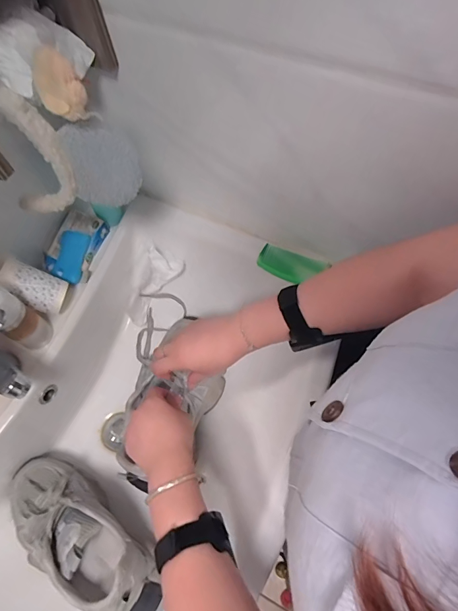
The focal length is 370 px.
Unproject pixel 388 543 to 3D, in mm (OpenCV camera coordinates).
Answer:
(70, 105, 163)

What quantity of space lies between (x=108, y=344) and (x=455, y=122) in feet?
1.793

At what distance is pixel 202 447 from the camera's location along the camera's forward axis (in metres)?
0.577

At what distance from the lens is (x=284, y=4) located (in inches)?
11.76

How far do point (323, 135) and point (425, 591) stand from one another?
0.377 m

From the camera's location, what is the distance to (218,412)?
592 mm

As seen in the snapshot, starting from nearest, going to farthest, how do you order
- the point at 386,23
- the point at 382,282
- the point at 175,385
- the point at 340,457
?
1. the point at 340,457
2. the point at 386,23
3. the point at 382,282
4. the point at 175,385

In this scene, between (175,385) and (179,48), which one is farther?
(175,385)

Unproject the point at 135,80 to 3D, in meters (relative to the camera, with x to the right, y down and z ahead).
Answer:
(-0.112, -0.269, 0.442)

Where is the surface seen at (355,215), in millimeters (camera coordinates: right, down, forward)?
(152, -108, 445)

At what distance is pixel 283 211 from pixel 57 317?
374mm

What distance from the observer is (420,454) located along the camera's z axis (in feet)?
0.589

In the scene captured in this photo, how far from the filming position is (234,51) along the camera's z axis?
13.98 inches

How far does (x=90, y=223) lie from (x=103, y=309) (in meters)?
0.143

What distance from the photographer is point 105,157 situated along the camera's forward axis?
36.9cm

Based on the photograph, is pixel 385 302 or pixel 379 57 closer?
pixel 379 57

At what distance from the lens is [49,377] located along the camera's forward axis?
563 mm

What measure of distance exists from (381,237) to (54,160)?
1.232 feet

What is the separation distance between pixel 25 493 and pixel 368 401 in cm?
50.4

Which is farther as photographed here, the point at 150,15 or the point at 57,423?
the point at 57,423

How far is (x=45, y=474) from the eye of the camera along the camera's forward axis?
1.703 ft

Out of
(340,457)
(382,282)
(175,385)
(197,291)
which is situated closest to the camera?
(340,457)

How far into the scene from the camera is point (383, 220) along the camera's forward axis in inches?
16.74
